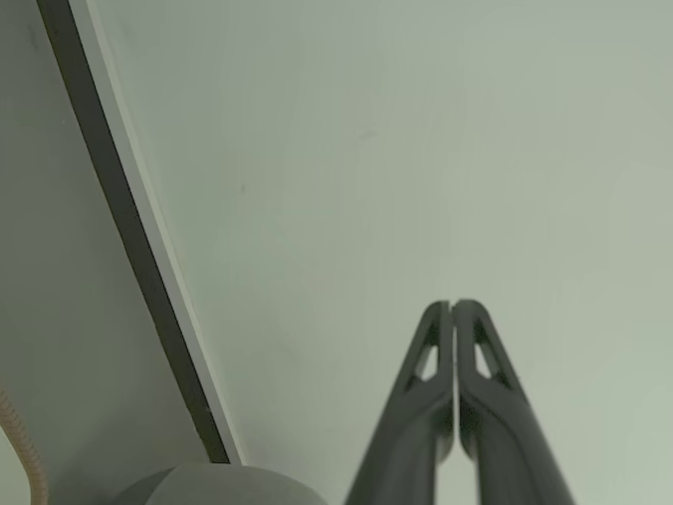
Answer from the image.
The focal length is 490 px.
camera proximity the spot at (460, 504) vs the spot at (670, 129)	The spot at (670, 129).
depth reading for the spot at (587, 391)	753 mm.
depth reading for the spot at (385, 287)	744 mm.
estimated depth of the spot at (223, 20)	618 mm.
